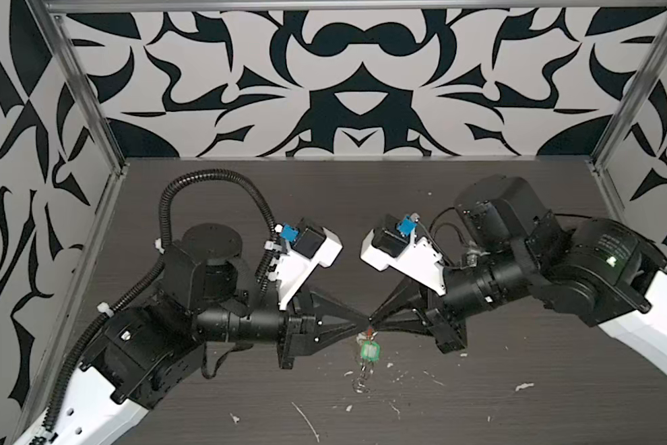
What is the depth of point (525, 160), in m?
1.260
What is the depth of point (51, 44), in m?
1.008
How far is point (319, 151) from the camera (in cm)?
126.3
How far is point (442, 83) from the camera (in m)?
1.112
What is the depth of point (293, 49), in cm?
106.5
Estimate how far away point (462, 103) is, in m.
1.175
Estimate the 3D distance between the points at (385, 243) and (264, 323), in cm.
15.2
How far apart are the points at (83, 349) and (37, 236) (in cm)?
61.0
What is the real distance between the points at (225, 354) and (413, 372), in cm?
44.0
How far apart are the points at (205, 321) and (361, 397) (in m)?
0.451
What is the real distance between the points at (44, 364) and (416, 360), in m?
0.692
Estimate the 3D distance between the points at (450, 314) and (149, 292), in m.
0.301
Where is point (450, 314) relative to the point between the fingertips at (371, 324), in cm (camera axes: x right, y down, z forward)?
7.6, -2.4, -6.2
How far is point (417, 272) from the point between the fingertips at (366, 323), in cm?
10.5
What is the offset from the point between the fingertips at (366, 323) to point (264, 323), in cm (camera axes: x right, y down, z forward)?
-10.8, -1.1, -5.4
